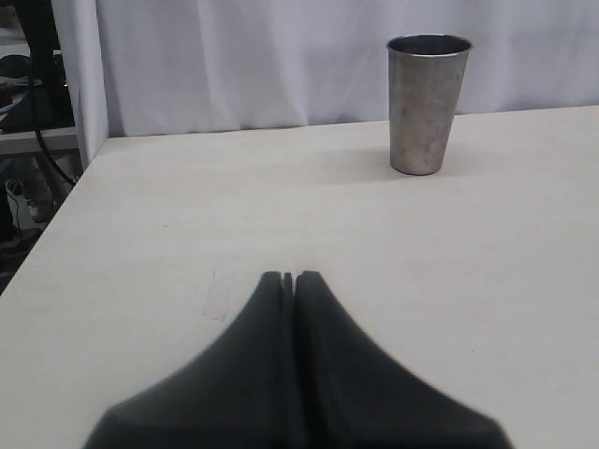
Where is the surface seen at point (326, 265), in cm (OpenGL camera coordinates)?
(2.6, -5.6, -42.1)

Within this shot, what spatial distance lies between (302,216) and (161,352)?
7.90 inches

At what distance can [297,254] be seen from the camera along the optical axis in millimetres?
434

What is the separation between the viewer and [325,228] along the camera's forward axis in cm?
46.6

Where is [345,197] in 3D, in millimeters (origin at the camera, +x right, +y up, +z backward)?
(53, 7, -511)

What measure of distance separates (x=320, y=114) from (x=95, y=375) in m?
0.456

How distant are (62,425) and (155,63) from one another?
0.447m

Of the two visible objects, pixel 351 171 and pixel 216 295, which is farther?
pixel 351 171

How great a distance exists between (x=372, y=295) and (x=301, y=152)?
0.868ft

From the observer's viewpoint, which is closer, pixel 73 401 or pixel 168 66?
pixel 73 401

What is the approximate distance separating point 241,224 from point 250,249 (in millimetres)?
43

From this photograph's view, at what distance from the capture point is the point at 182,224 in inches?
19.04

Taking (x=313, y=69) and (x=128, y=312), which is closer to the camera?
(x=128, y=312)

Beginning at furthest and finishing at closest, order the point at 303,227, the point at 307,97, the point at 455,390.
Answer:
the point at 307,97 → the point at 303,227 → the point at 455,390

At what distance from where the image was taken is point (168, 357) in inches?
13.40

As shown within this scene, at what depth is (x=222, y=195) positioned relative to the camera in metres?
0.526

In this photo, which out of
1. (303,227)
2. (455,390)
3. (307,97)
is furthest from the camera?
(307,97)

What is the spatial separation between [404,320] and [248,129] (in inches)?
15.68

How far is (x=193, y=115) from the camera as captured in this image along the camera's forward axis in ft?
2.142

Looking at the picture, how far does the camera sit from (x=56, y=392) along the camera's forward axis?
31.9 cm

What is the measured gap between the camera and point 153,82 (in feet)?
2.020

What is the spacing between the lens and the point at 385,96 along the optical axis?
2.177ft

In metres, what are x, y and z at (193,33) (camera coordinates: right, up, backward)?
(-0.133, 0.217, -0.589)
